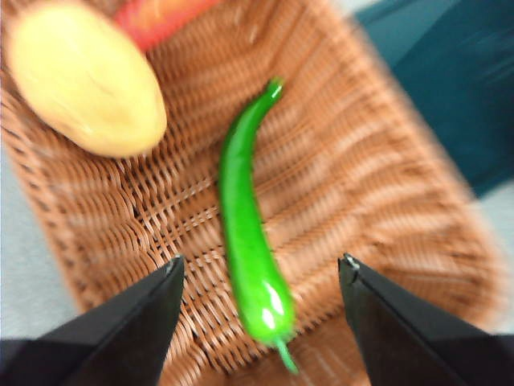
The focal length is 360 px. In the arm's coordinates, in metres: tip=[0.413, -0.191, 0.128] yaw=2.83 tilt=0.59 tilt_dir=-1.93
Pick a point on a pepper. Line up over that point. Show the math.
Pepper: at (246, 234)
Spot straight below the gripper: (259, 272)
Gap right in the picture ≈ -0.007 m
Gap up in the picture ≈ 0.022 m
Picture right, in the arm's axes = (cos(yaw), sin(yaw)) = (cos(2.83), sin(2.83)) = (-0.952, 0.307)
Picture up, in the arm's axes = (-sin(yaw), cos(yaw)) = (-0.307, -0.952)
Move = gap right × picture right + gap up × picture up = -0.007 × (-0.952, 0.307) + 0.022 × (-0.307, -0.952) = (0.000, -0.023) m
New position = tip + move = (0.413, -0.191) + (0.000, -0.023) = (0.413, -0.214) m
Distance to move = √(0.000² + (-0.023)²) = 0.023 m
Lined up already (within 0.02 m)? 0.023 ≥ 0.02, so no
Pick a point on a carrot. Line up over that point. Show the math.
Carrot: at (156, 14)
Spot straight below the gripper: (259, 272)
Gap right in the picture ≈ -0.064 m
Gap up in the picture ≈ 0.160 m
Picture right, in the arm's axes = (cos(yaw), sin(yaw)) = (cos(2.83), sin(2.83)) = (-0.952, 0.307)
Picture up, in the arm's axes = (-sin(yaw), cos(yaw)) = (-0.307, -0.952)
Move = gap right × picture right + gap up × picture up = -0.064 × (-0.952, 0.307) + 0.160 × (-0.307, -0.952) = (0.012, -0.172) m
New position = tip + move = (0.413, -0.191) + (0.012, -0.172) = (0.425, -0.363) m
Distance to move = √(0.012² + (-0.172)²) = 0.172 m
Lined up already (within 0.02 m)? 0.172 ≥ 0.02, so no
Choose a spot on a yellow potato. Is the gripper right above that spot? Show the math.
Yellow potato: at (84, 81)
Spot straight below the gripper: (259, 272)
Gap right in the picture ≈ -0.090 m
Gap up in the picture ≈ 0.096 m
Picture right, in the arm's axes = (cos(yaw), sin(yaw)) = (cos(2.83), sin(2.83)) = (-0.952, 0.307)
Picture up, in the arm's axes = (-sin(yaw), cos(yaw)) = (-0.307, -0.952)
Move = gap right × picture right + gap up × picture up = -0.090 × (-0.952, 0.307) + 0.096 × (-0.307, -0.952) = (0.056, -0.119) m
New position = tip + move = (0.413, -0.191) + (0.056, -0.119) = (0.469, -0.310) m
Distance to move = √(0.056² + (-0.119)²) = 0.132 m
Lined up (within 0.02 m)? 0.132 ≥ 0.02, so no
